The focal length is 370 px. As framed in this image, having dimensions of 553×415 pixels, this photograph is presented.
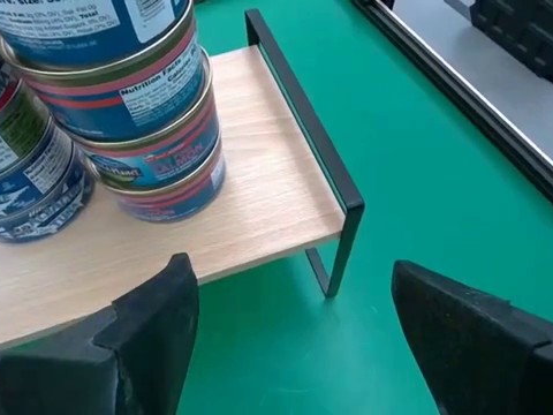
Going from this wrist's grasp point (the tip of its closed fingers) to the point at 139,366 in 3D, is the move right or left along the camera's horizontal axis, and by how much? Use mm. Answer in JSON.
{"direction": "left", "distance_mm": 32}

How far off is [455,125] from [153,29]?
0.443 m

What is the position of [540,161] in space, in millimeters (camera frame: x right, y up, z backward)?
(300, 52, -430)

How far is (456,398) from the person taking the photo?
0.255 ft

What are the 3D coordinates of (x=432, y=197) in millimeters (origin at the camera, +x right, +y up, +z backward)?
(176, 11, -429)

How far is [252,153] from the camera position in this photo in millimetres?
275

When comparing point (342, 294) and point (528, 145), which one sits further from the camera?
point (528, 145)

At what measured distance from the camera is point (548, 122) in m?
1.673

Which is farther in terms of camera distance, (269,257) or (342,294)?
(342,294)

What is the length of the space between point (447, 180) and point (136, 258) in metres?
0.358

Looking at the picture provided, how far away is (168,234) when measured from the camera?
24.5cm

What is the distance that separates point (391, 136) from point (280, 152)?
25.3 centimetres

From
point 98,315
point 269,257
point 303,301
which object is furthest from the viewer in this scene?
point 303,301

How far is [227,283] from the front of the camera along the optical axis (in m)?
0.385

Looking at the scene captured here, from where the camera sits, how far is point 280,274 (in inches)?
15.26

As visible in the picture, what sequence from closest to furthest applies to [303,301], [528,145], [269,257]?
[269,257] → [303,301] → [528,145]

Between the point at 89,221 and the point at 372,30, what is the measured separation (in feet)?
1.714

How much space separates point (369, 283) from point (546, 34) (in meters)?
1.938

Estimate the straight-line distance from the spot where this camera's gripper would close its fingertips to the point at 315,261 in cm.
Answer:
28.3

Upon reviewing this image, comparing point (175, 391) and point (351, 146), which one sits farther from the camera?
point (351, 146)

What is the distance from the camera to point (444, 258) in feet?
1.279

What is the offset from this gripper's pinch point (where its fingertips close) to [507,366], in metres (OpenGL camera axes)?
(0.032, -0.008, 0.046)

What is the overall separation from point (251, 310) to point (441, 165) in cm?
28.1

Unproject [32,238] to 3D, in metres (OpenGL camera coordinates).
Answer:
(-0.158, -0.020, -0.236)

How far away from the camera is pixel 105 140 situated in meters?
0.173

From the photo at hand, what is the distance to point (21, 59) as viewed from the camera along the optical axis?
14.4 centimetres

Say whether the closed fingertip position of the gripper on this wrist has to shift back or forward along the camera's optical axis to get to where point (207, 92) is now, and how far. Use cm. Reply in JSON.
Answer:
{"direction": "forward", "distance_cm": 8.0}
